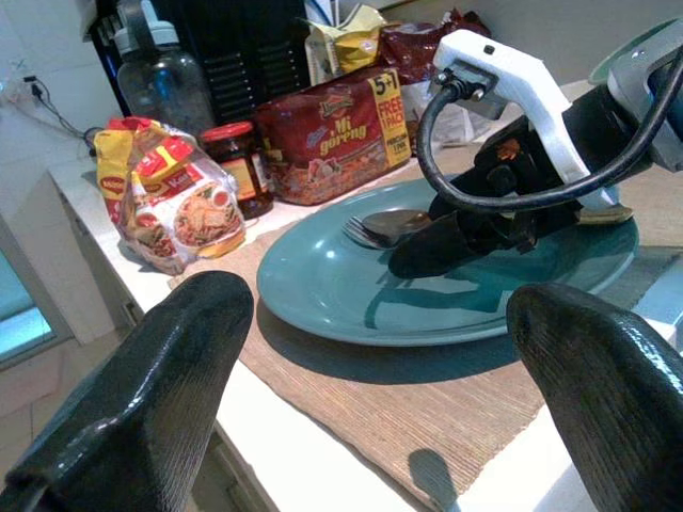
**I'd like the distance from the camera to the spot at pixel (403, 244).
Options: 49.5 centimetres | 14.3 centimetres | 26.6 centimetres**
26.6 centimetres

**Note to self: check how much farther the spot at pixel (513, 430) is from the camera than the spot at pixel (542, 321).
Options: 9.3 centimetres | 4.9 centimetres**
9.3 centimetres

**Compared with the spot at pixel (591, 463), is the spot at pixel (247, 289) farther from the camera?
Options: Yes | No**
Yes

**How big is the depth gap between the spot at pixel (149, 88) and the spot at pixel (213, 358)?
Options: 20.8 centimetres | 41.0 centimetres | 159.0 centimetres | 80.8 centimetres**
41.0 centimetres

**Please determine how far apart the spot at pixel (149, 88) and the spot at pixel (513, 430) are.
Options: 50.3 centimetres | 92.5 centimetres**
50.3 centimetres

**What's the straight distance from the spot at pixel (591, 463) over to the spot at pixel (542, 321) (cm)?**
2.7 centimetres

